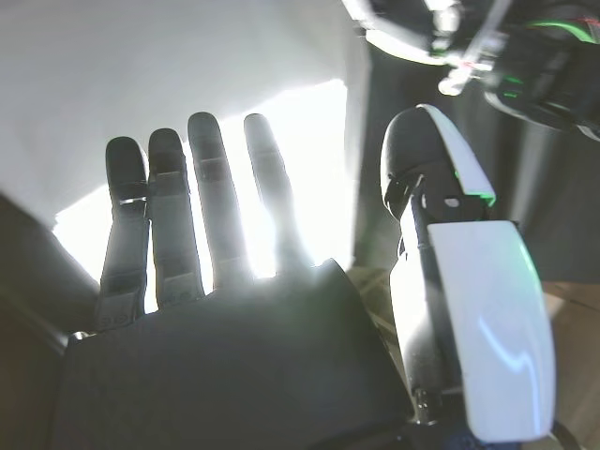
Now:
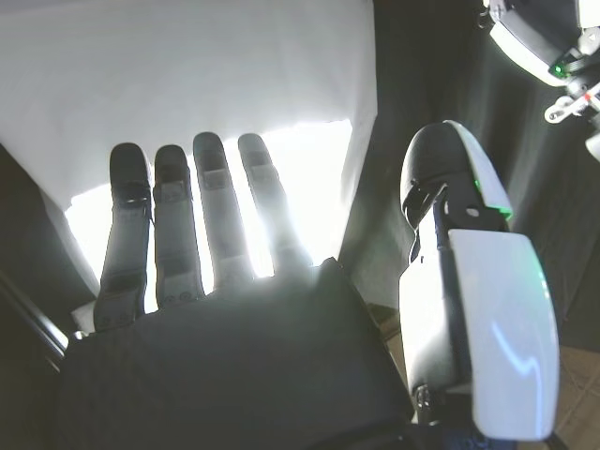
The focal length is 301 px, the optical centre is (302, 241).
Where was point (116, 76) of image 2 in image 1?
[71, 76]
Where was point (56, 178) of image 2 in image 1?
[34, 197]
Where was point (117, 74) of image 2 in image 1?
[71, 74]
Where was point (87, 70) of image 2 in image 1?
[38, 76]
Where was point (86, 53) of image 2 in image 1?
[32, 57]
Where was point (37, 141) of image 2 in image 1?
[5, 161]
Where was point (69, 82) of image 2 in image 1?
[22, 92]
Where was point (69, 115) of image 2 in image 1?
[31, 128]
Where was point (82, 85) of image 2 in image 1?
[36, 93]
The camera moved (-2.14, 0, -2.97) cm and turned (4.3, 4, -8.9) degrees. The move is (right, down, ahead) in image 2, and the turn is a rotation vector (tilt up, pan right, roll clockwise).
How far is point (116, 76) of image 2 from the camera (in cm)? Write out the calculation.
Match in image 1: (71, 76)
Lens distortion: too large to triangulate
Depth ≈ 29.6 cm
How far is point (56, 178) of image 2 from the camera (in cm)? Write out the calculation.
Match in image 1: (34, 197)
Lens distortion: too large to triangulate
Depth ≈ 29.9 cm
